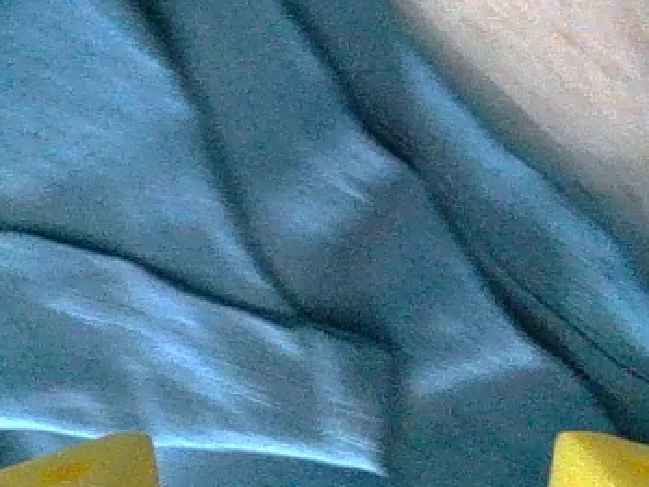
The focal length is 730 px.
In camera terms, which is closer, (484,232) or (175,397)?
(484,232)

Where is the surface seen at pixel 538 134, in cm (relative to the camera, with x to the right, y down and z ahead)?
(4.1, -2.1, 13.6)

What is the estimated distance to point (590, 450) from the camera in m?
0.083

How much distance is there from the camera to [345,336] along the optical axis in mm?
159

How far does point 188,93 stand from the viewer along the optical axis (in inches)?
6.65

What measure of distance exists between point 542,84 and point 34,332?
155mm

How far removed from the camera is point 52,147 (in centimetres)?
19.3

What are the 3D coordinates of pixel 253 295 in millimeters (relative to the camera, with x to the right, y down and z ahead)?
(-17, 12, 172)

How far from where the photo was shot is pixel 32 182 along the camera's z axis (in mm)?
199

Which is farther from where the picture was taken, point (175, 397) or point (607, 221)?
point (175, 397)

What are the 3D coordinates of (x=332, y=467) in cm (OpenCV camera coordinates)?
(0.2, 5.2, 17.3)

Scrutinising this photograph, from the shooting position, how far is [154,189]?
18.1cm

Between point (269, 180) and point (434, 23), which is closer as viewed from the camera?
point (434, 23)

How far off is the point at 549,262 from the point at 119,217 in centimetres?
10.8

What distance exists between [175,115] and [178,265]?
3.7cm

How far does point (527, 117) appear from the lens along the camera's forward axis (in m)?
0.136

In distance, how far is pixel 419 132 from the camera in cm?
14.5

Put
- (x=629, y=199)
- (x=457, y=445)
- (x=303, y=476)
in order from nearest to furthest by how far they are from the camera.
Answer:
1. (x=629, y=199)
2. (x=457, y=445)
3. (x=303, y=476)

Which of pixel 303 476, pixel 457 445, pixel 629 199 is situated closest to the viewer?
pixel 629 199

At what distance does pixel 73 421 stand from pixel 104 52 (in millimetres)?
98

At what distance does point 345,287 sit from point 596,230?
0.055 meters

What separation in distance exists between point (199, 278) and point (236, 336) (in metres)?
0.018

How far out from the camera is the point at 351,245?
160 mm
